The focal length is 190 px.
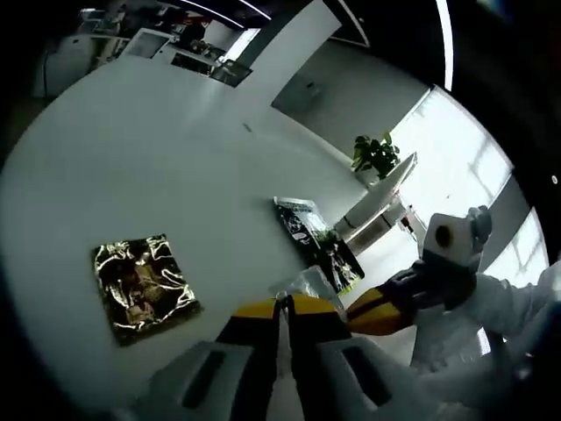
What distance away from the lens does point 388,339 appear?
0.185 metres

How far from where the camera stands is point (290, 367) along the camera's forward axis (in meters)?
0.101

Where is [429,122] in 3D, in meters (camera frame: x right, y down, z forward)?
(2.107, -1.278, 1.830)

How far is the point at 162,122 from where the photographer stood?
210 millimetres

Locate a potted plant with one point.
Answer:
(375, 156)

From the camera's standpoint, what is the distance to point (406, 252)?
0.625 metres

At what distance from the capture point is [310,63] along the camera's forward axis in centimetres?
284.2

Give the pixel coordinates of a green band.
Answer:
(316, 241)

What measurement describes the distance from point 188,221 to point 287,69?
3.122 meters

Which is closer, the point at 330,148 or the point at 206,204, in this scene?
the point at 206,204

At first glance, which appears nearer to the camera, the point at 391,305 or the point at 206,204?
the point at 391,305

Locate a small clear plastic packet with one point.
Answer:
(302, 283)

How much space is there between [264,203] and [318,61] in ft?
12.913

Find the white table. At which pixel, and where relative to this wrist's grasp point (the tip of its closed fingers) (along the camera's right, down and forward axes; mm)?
[131, 158], offset (-154, -104, 13)

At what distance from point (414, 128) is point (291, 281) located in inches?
114.57

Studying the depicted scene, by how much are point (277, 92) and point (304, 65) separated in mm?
1181

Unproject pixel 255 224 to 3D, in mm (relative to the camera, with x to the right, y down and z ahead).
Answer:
(-30, 15, 196)

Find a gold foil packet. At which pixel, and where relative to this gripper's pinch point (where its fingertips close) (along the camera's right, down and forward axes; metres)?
(145, 285), offset (-0.083, -0.004, -0.041)

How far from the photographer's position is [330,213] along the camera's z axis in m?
0.349

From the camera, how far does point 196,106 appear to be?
1.066ft

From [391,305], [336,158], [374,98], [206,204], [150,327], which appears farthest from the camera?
[374,98]

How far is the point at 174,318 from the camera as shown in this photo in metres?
0.083
